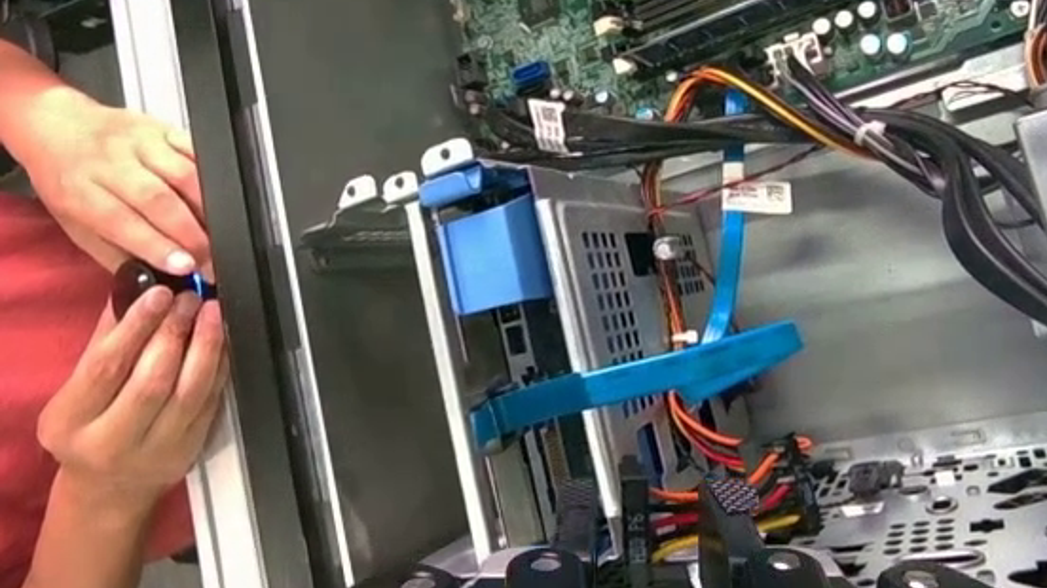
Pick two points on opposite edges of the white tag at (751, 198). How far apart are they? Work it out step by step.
Real span: about 2.5 cm
Endpoints: (723, 198), (791, 198)
Span in pixels = 791 - 723 = 68 px
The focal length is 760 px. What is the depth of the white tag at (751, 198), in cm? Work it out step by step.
Depth = focal length * real span / span in pixels = 760 * 2.5 / 68 = 27.9 cm
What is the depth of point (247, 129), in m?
0.231
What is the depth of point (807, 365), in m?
0.325
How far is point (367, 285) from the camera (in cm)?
28.2
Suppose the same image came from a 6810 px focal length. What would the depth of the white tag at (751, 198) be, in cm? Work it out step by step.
Depth = focal length * real span / span in pixels = 6810 * 2.5 / 68 = 250.4 cm
